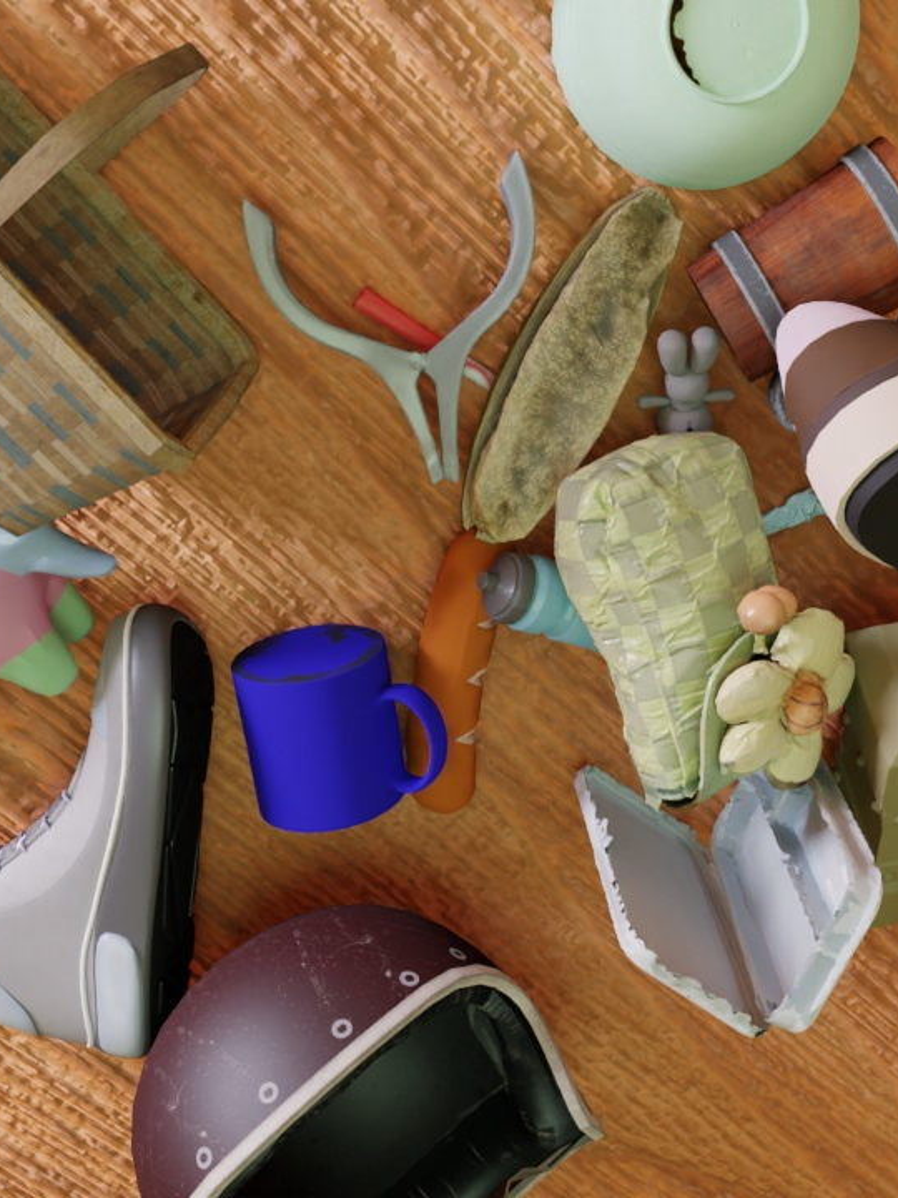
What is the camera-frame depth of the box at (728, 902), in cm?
77.8
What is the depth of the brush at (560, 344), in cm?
76.0
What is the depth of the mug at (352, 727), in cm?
79.2
